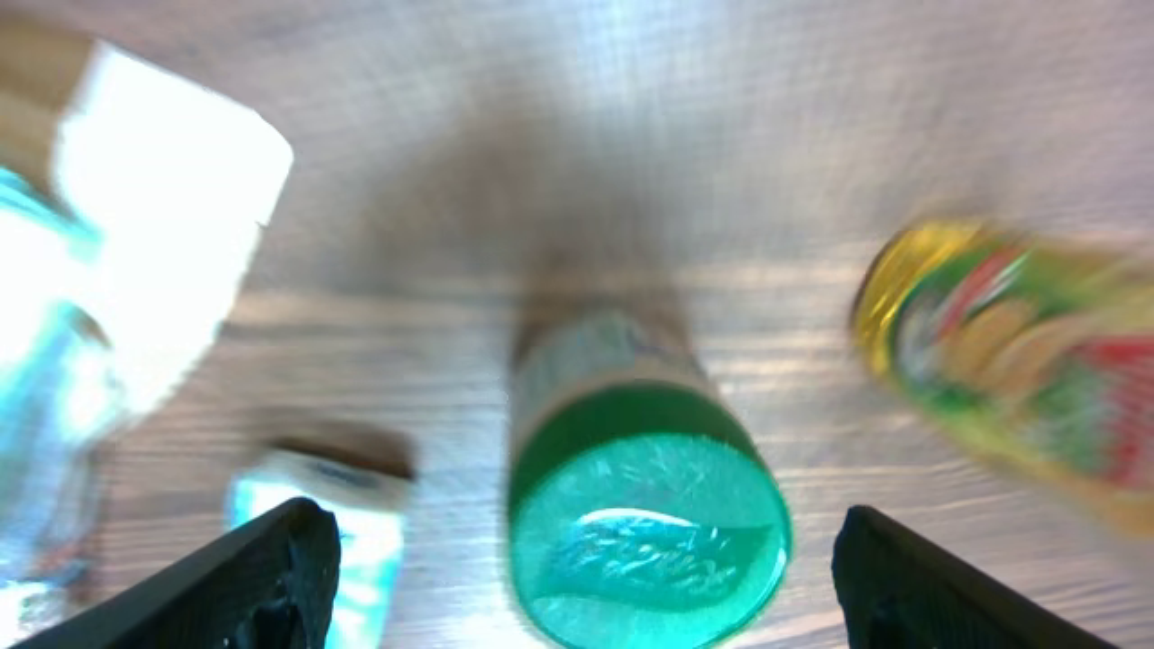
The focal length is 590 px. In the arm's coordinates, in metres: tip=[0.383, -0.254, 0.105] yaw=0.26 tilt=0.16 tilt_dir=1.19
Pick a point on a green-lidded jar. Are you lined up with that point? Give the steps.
Green-lidded jar: pixel (651, 516)
Spot straight below the gripper: (557, 418)
Offset right in the image ≈ 0.020 m
Offset up in the image ≈ -0.018 m
Image right, in the arm's axes = (cos(yaw), sin(yaw)) = (cos(0.26), sin(0.26)) = (0.966, 0.257)
Image up, in the arm's axes = (-sin(yaw), cos(yaw)) = (-0.257, 0.966)
Move = offset right × image right + offset up × image up = 0.020 × (0.966, 0.257) + (-0.018) × (-0.257, 0.966) = (0.024, -0.012) m
New position = tip + move = (0.383, -0.254) + (0.024, -0.012) = (0.407, -0.266) m
Length of the move = √(0.024² + (-0.012)²) = 0.027 m
Lined up (within 0.02 m)? 0.027 ≥ 0.02, so no
